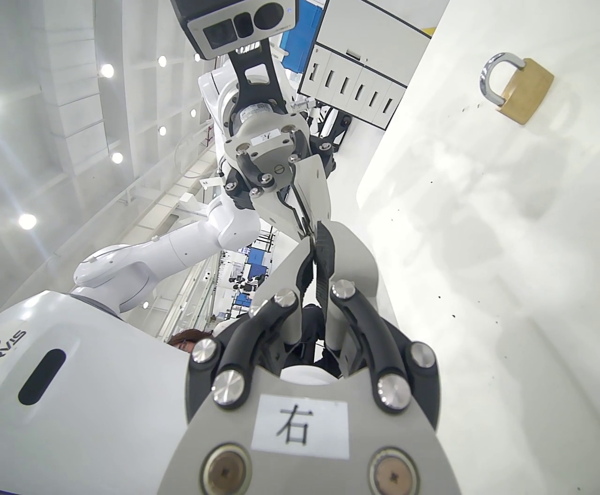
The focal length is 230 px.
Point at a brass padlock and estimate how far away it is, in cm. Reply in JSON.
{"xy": [520, 91], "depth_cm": 17.0}
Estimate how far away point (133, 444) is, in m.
0.258
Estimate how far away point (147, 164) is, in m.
4.195
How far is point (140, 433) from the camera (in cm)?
26.7
